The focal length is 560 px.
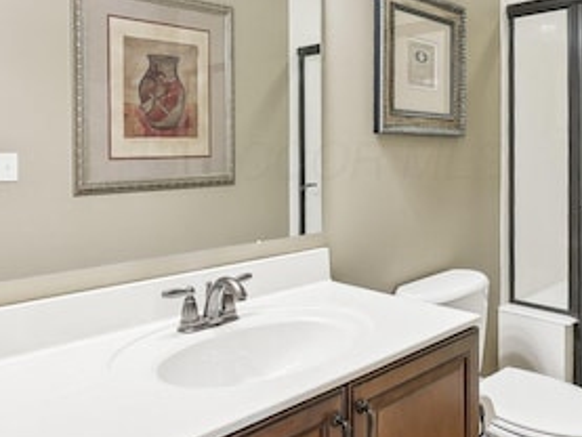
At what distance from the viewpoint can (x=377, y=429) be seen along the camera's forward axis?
3.65ft

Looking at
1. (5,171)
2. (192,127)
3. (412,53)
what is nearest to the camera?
(5,171)

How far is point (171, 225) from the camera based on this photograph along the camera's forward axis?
55.7 inches

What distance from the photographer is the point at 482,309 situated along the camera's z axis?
6.55ft

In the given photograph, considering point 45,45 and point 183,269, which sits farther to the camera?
point 183,269

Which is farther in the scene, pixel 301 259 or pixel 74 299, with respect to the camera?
pixel 301 259

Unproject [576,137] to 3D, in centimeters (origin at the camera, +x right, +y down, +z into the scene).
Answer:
(121, -34, 217)

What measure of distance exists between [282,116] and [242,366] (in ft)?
2.23

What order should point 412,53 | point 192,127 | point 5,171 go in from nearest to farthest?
point 5,171, point 192,127, point 412,53

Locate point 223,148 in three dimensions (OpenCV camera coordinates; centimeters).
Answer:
(-17, -19, 149)

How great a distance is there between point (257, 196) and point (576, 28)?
1.56 metres

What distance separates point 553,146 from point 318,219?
1241 mm

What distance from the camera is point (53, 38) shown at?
1.19 meters

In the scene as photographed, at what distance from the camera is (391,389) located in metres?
1.13

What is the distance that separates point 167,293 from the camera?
1.33m

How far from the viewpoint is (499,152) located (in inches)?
91.9

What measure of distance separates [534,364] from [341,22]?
5.27 ft

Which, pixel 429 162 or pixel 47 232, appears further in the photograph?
pixel 429 162

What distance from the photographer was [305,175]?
1669 millimetres

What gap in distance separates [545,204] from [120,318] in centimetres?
182

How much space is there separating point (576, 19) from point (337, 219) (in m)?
1.37

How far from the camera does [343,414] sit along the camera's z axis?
1046 mm

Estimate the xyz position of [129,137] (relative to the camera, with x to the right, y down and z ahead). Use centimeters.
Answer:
(-36, -19, 131)
